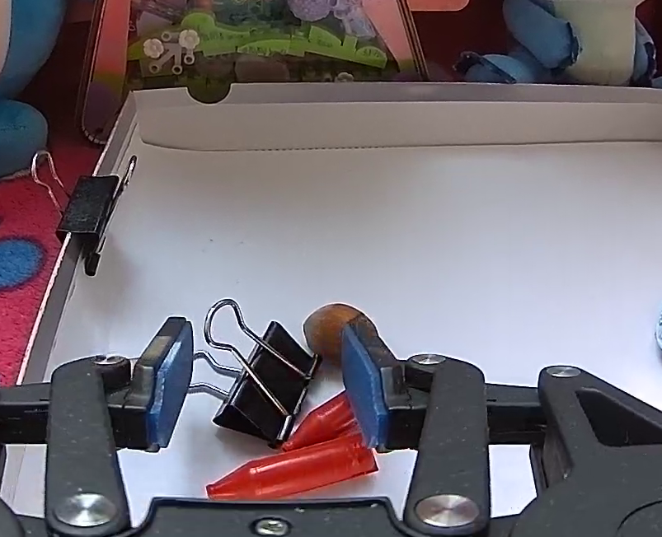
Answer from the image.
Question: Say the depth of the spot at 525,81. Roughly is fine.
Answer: 29 cm.

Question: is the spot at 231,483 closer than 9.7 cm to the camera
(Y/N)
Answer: N.

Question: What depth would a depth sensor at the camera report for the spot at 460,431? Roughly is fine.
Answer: 8 cm.

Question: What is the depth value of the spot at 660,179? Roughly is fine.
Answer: 28 cm.

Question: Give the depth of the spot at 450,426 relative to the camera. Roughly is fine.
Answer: 8 cm.

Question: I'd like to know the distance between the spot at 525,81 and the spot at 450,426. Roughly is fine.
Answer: 25 cm.

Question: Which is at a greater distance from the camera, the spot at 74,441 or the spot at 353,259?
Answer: The spot at 353,259.

